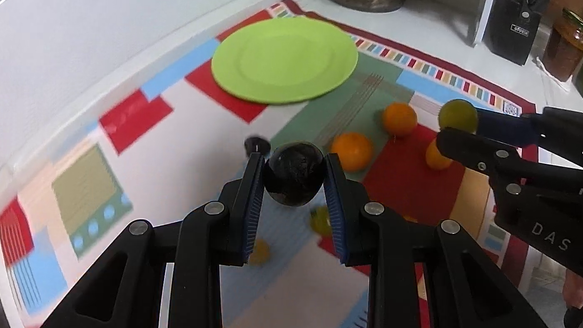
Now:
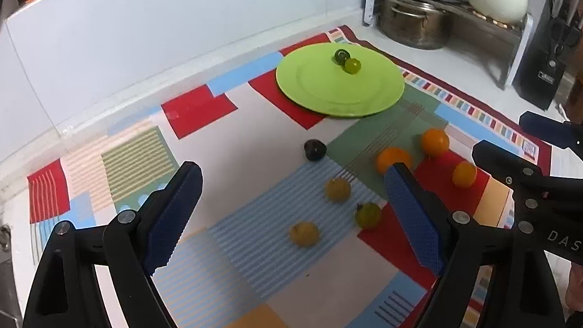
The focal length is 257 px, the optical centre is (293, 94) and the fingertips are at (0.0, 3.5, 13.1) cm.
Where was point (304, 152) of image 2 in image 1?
[245, 152]
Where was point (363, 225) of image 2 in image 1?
[321, 232]
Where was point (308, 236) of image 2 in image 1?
[261, 251]
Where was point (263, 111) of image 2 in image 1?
[201, 109]
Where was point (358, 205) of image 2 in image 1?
[313, 209]
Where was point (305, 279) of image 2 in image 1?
[264, 301]
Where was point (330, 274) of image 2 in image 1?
[292, 292]
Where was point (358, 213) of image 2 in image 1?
[314, 219]
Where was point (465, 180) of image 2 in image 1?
[440, 160]
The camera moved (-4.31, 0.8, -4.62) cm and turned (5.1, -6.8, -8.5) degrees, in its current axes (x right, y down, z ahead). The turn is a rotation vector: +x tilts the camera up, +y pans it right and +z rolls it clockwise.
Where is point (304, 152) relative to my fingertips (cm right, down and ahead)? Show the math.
Same point in image 1: (245, 152)
Lens distortion: small
Corrected for the turn = (245, 152) rotated by (-5.1, 6.8, 8.5) degrees = (265, 170)
Shift in x = 265 − 304 = -39 px
Pixels from centre = 265 − 293 = -28 px
Depth = (focal length × move right − pixels from centre × move ahead) ÷ shift = (257 × (-4.31) − (-28) × (-4.62)) ÷ (-39) = (-1107.67 − 129.36) ÷ (-39) = -1237.03 ÷ (-39) = 31.7 cm
Right of the camera = (x − centre x) × depth ÷ focal length = (304 − 293) × 31.7 ÷ 257 = 1.4 cm
Down from the camera = (y − centre y) × depth ÷ focal length = (152 − 94) × 31.7 ÷ 257 = 7.2 cm
From the fingertips = (right, down, depth) − fingertips = (1.4, 7.2, 31.7) − (0.0, 3.5, 13.1) = (1.4, 3.7, 18.6) cm
Between the fingers? no
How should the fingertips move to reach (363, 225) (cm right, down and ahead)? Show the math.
Same point in image 1: (321, 232)
Lens distortion: large, but it mostly cancels out here
Corrected for the turn = (321, 232) rotated by (-5.1, 6.8, 8.5) degrees = (331, 271)
Shift in y = 271 − 225 = 46 px
Pixels from centre = 271 − 94 = 177 px
Depth = (focal length × move down − pixels from centre × move ahead) ÷ shift = (257 × 0.8 − 177 × (-4.62)) ÷ 46 = (205.6 − (-817.74)) ÷ 46 = 1023.34 ÷ 46 = 22.2 cm
Right of the camera ≈ 6.8 cm
Down from the camera ≈ 12.8 cm
From the fingertips = (right, down, depth) − fingertips = (6.8, 12.8, 22.2) − (0.0, 3.5, 13.1) = (6.8, 9.3, 9.1) cm
Between the fingers? no
